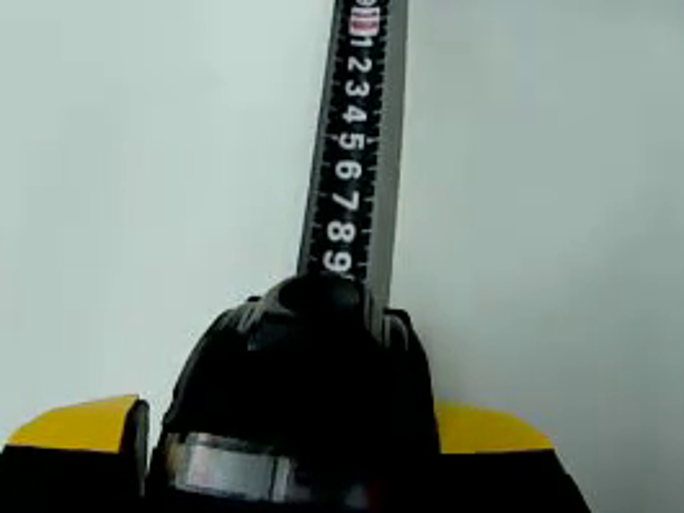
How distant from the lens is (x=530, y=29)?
19.6 centimetres

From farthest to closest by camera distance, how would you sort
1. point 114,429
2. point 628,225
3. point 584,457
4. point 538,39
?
point 538,39 → point 628,225 → point 584,457 → point 114,429

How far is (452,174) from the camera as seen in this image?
0.18 m

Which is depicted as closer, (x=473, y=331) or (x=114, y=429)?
(x=114, y=429)

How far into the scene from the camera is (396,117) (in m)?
0.18

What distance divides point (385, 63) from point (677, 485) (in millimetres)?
181

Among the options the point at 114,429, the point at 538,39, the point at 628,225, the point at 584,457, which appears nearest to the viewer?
the point at 114,429

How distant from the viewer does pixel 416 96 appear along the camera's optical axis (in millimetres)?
187

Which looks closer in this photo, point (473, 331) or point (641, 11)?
point (473, 331)

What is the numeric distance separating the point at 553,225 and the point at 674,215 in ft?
0.17

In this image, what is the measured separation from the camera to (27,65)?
0.20 meters

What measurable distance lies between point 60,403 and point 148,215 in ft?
0.23

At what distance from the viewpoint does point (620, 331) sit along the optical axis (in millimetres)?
160

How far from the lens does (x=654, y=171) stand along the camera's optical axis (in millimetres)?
177

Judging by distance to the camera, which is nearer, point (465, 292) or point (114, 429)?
point (114, 429)

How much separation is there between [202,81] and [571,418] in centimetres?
17.3

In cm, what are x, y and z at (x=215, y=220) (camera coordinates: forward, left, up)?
(17.5, 4.1, 1.1)

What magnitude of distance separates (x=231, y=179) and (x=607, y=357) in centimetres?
13.7

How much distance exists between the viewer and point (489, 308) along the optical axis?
16.3 centimetres

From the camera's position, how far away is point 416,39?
7.68 inches

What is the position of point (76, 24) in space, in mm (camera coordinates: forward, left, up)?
(204, 117, 99)

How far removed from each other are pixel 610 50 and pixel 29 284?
0.24 m

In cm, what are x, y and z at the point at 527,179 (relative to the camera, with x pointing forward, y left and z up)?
(17.7, -6.3, 2.4)
